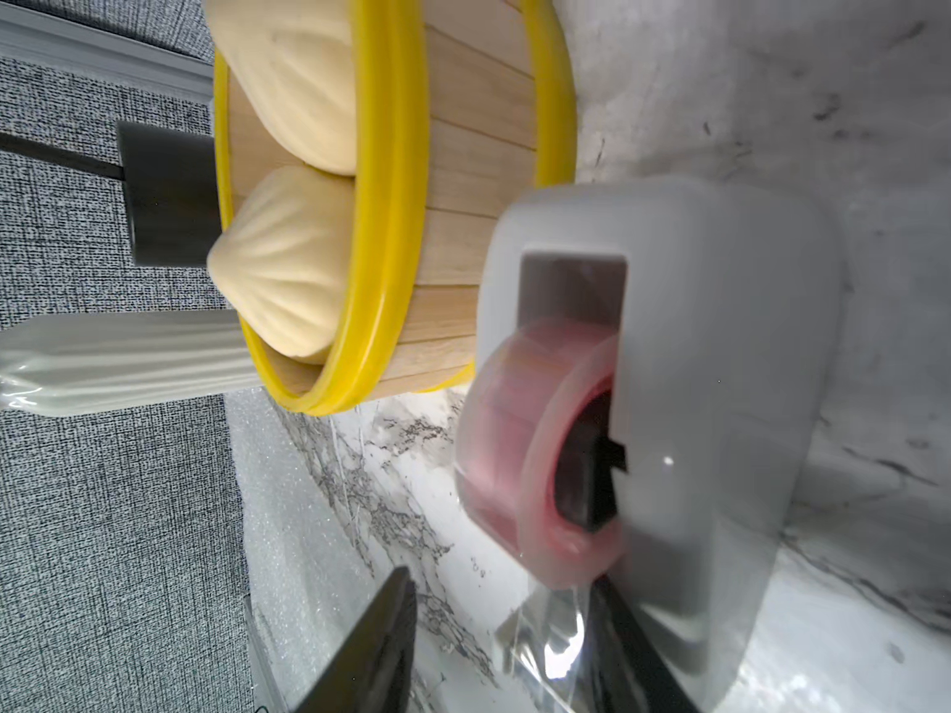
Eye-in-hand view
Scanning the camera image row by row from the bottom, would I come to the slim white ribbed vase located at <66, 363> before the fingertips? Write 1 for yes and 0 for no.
0

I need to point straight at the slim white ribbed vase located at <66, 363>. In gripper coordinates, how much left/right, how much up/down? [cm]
left by 25.2, down by 2.1

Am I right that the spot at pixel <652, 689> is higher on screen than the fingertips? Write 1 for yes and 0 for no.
0

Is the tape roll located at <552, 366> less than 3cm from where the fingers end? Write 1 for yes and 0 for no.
0

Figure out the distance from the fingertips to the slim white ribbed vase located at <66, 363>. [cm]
29.4

